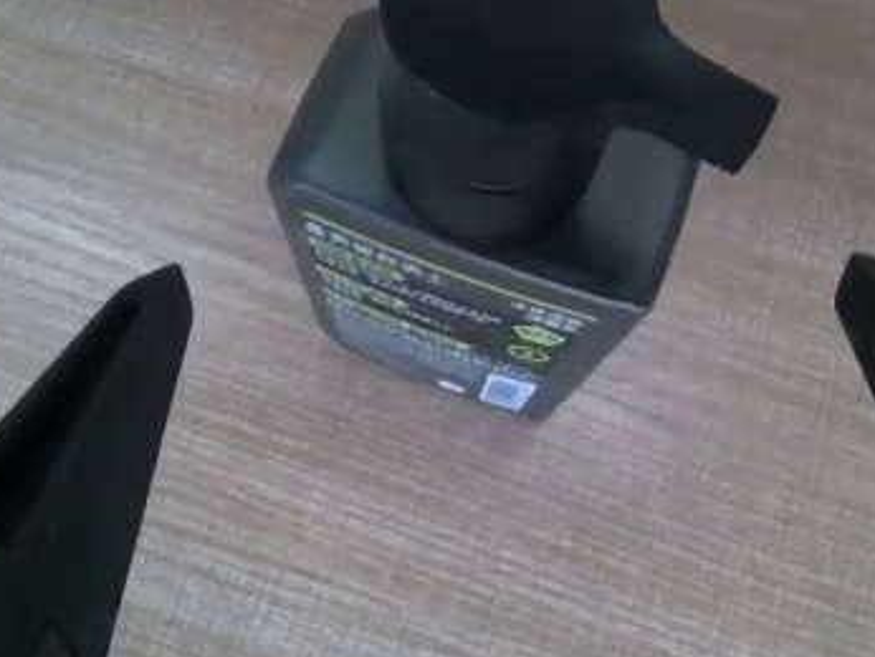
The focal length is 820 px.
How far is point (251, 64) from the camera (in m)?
0.231
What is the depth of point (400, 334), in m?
0.168
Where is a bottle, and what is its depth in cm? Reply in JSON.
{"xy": [514, 114], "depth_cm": 8.7}
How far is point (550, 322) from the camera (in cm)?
13.0
